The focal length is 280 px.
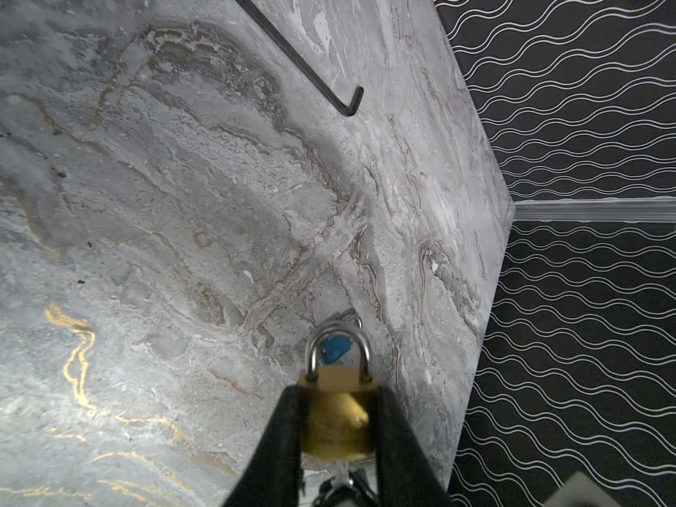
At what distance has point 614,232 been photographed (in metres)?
0.635

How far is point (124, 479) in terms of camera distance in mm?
212

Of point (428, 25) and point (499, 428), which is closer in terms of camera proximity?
point (428, 25)

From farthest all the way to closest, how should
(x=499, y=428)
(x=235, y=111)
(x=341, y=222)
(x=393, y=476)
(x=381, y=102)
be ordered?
1. (x=499, y=428)
2. (x=381, y=102)
3. (x=341, y=222)
4. (x=235, y=111)
5. (x=393, y=476)

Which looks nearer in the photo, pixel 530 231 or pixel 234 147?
pixel 234 147

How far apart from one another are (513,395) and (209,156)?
710mm

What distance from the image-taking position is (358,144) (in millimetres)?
335

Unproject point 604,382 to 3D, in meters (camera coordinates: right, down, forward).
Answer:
(0.494, 0.221, 0.536)

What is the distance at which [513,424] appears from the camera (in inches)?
23.37

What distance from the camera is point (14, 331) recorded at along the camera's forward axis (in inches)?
6.55

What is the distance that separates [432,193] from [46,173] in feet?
1.438

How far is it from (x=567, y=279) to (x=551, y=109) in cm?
35.7

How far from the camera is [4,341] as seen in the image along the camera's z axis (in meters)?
0.164

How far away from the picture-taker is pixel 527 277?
0.707 m

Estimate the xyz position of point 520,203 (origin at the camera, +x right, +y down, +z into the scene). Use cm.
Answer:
(49.7, -13.0, 76.1)

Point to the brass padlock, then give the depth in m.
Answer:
(338, 421), 0.079 m

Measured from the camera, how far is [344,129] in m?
0.317

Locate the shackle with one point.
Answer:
(312,349)

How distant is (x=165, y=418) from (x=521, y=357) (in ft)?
2.246
